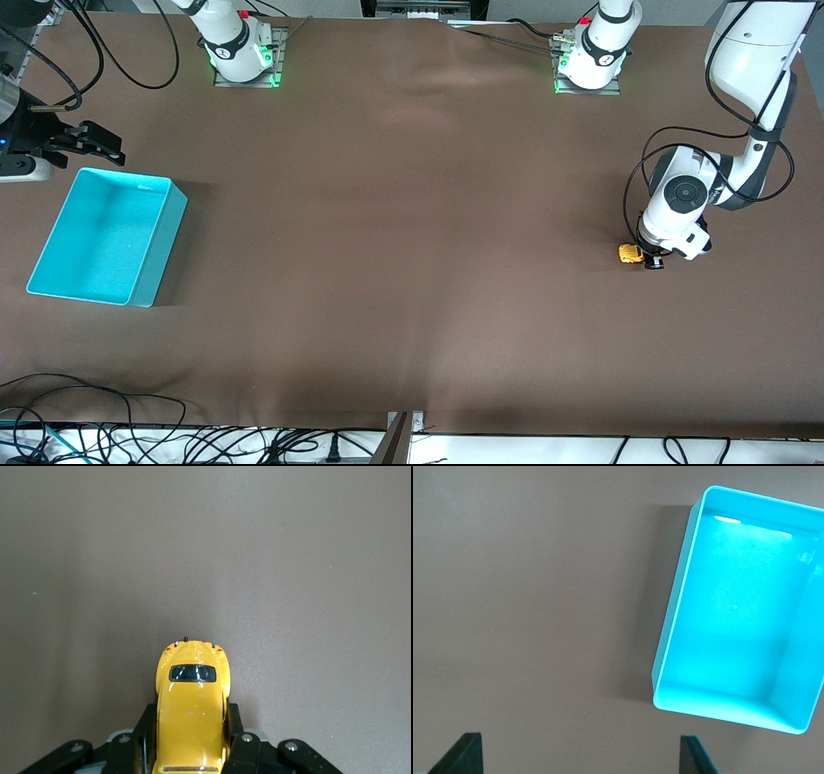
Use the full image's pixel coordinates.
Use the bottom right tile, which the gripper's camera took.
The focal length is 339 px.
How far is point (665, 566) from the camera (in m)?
0.558
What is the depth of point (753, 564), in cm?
56.0
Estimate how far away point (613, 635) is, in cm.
58.0
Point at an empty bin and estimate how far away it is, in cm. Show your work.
Pixel: (674, 620)
Edges: (735, 721), (787, 502)
Span in the image = sqrt((787 - 735)**2 + (721 - 502)**2) = 225 px
Real span ~ 32.3 cm
Depth = focal length * real span / span in the image = 339 * 32.3 / 225 = 48.7 cm
